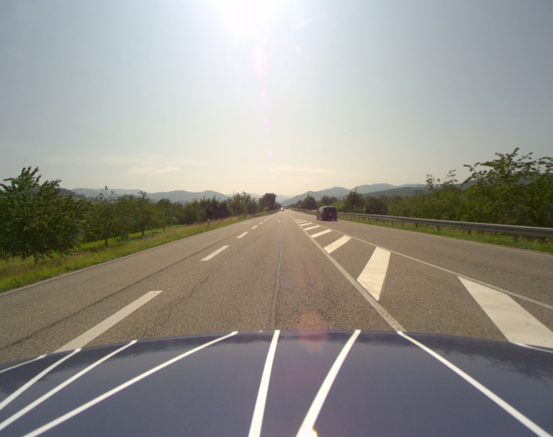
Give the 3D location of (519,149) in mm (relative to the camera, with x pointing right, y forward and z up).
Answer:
(15088, 14564, 4266)

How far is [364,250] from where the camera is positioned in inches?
350

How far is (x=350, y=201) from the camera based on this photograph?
51.6 m

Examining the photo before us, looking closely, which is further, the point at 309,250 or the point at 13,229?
the point at 13,229

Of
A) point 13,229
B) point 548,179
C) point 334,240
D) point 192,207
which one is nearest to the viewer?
point 334,240

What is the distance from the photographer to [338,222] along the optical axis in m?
24.4

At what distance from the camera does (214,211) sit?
77718mm

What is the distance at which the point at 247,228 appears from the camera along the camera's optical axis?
2132cm

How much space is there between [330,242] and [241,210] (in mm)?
40535

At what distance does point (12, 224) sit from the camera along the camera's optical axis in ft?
58.1

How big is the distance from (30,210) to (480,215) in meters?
32.2

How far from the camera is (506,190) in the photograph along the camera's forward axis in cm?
1567

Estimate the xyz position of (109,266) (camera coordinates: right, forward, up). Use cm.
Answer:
(-591, 850, -168)

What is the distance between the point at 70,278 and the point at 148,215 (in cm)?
3226

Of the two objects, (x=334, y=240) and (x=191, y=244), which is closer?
(x=334, y=240)

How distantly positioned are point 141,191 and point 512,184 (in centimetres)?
4269

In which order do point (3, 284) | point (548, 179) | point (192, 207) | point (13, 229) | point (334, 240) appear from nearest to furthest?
point (3, 284)
point (334, 240)
point (548, 179)
point (13, 229)
point (192, 207)

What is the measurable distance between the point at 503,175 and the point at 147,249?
2193cm

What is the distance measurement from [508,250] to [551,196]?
10106 millimetres

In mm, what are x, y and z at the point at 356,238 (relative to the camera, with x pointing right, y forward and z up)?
(4079, 12238, -1015)

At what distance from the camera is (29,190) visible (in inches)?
675

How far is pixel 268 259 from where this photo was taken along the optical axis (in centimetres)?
795

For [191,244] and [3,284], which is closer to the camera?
[3,284]
